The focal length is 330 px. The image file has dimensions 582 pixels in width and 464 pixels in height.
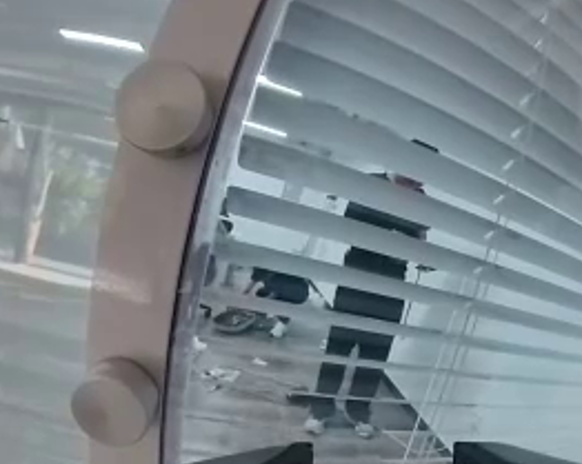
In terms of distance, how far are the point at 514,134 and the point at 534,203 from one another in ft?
0.156

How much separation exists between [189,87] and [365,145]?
0.287 feet

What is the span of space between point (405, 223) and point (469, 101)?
0.269 feet

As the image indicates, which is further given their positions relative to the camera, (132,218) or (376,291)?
(376,291)

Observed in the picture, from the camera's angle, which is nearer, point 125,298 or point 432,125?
point 125,298

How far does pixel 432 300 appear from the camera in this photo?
0.581 ft

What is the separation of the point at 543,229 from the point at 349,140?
0.476 ft

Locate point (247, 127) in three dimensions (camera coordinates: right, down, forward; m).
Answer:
(-0.021, -0.048, 0.158)

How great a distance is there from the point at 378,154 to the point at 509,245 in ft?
0.344

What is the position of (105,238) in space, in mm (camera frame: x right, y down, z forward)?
(-66, 1, 120)

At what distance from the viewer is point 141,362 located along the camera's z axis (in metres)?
0.125

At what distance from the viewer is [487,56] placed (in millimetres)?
170

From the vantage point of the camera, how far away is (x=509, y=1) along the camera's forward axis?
6.64 inches

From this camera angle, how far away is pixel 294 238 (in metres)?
0.163

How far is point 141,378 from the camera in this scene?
0.123 meters

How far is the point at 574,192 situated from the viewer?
0.608 feet

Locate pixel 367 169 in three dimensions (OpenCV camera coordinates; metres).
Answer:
(0.037, -0.032, 0.167)

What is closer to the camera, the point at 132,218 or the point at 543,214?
the point at 132,218

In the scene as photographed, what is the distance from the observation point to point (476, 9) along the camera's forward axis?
0.550 ft

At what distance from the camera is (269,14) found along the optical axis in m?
0.139

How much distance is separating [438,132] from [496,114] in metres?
0.044
